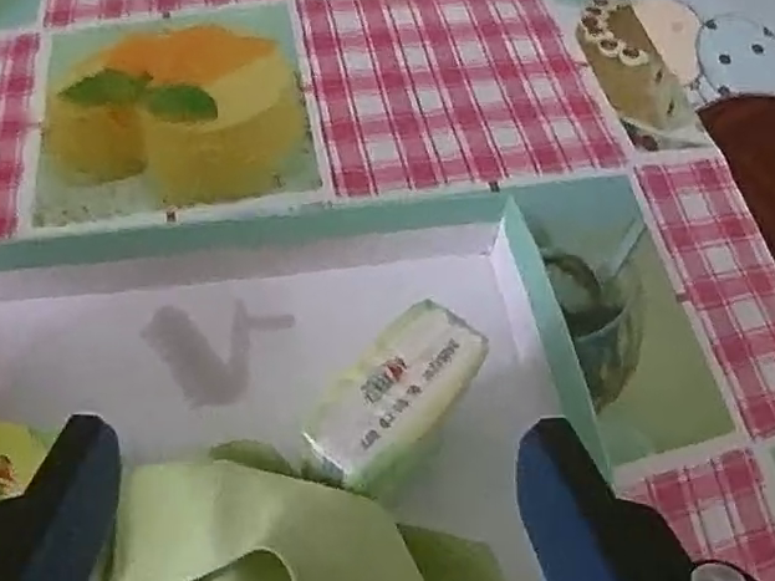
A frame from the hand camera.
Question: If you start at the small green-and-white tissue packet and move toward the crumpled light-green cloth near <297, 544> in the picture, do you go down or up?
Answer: down

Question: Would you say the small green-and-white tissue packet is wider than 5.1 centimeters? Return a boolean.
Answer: false

